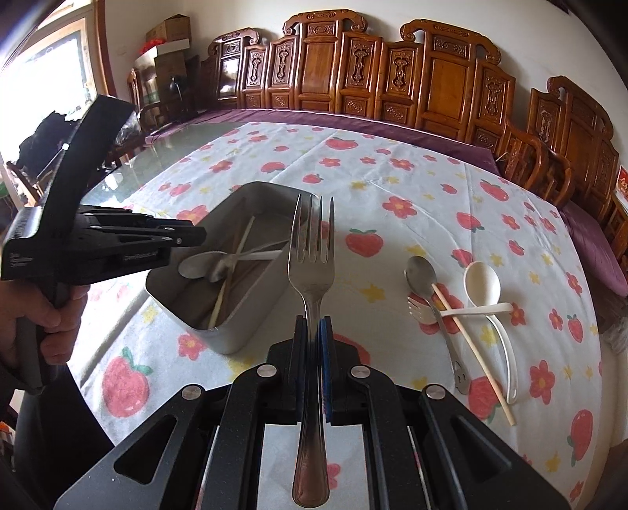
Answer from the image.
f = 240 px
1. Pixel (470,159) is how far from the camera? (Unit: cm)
76.5 centimeters.
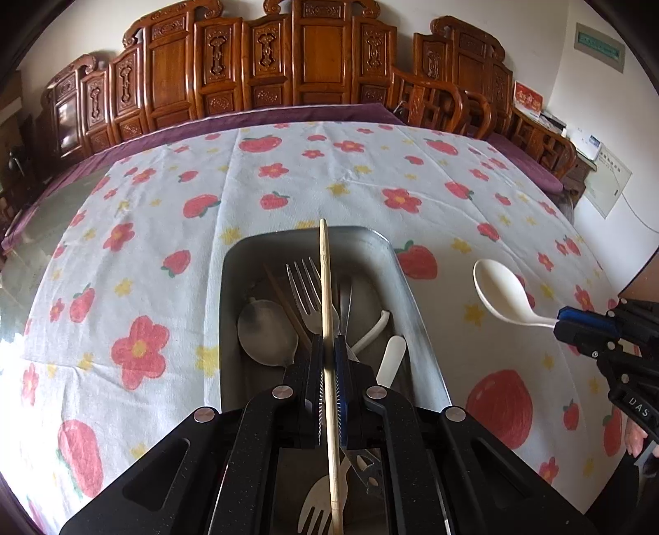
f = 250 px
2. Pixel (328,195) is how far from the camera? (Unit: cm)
30.7 centimeters.
